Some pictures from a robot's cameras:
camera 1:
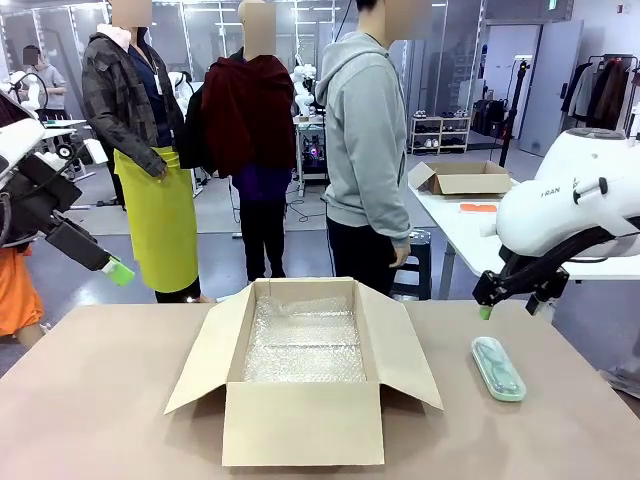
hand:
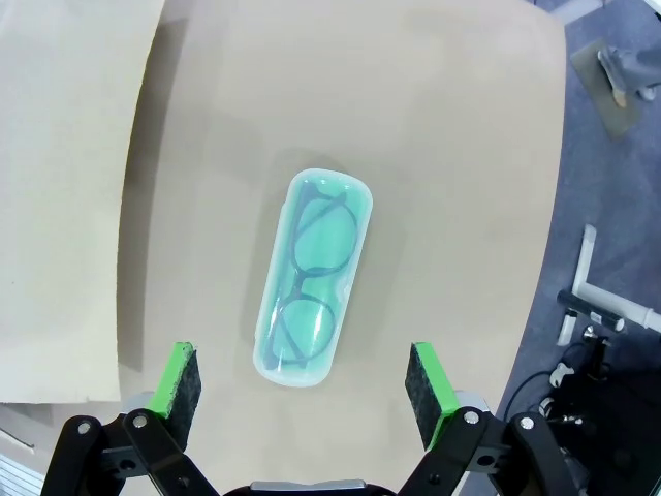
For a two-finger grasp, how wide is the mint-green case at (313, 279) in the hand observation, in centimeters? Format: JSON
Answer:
{"result_cm": 6.2}
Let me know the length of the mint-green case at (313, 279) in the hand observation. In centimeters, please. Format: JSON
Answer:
{"result_cm": 16.2}
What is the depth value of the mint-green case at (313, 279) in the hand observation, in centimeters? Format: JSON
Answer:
{"result_cm": 26.3}
